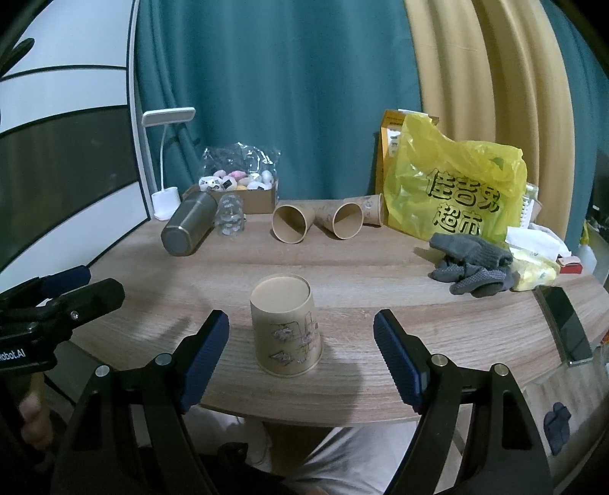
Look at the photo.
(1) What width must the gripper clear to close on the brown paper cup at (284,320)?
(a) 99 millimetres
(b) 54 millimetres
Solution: b
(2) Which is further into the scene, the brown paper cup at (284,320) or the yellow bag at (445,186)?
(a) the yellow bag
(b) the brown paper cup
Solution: a
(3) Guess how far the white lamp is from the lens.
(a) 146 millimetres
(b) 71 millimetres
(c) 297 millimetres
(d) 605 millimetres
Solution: d
